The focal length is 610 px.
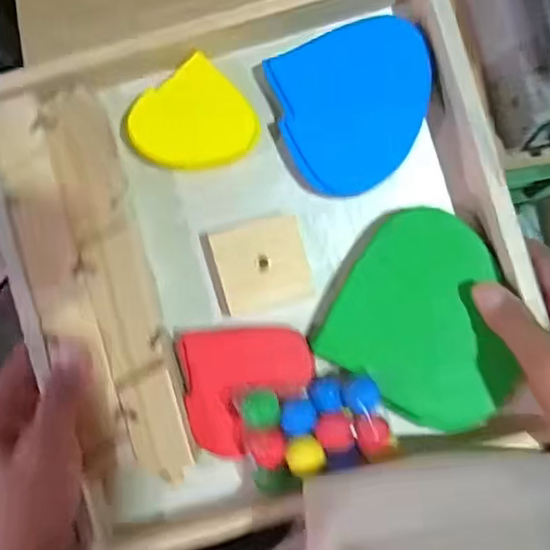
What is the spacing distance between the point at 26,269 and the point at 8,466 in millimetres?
102

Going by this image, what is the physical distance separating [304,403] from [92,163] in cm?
17.3

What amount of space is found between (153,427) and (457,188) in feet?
0.71

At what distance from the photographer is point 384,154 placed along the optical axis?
0.35 m

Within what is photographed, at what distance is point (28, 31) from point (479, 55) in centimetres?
50.3

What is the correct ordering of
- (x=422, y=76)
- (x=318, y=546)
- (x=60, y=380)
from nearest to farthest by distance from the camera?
1. (x=318, y=546)
2. (x=60, y=380)
3. (x=422, y=76)

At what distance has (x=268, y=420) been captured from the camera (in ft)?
1.04

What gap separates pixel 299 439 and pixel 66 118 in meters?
0.21

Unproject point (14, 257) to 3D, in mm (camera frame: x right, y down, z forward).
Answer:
(-140, -9, 332)

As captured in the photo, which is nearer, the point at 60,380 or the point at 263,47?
the point at 60,380

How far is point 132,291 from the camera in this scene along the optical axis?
0.33m

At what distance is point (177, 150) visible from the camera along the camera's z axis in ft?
1.17

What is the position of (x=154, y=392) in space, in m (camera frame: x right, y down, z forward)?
(-0.064, 0.063, 0.324)

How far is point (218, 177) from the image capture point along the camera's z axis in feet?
1.18

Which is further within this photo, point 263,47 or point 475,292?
point 263,47

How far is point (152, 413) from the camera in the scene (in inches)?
12.74

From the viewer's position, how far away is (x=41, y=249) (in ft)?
1.09

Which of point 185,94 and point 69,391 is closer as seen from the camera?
point 69,391

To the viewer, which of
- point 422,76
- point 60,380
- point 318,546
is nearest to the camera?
point 318,546

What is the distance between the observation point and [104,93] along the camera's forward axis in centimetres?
36.0

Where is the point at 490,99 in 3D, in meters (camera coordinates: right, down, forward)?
(0.236, -0.192, 0.683)

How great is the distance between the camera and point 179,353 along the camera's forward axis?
34.3 cm
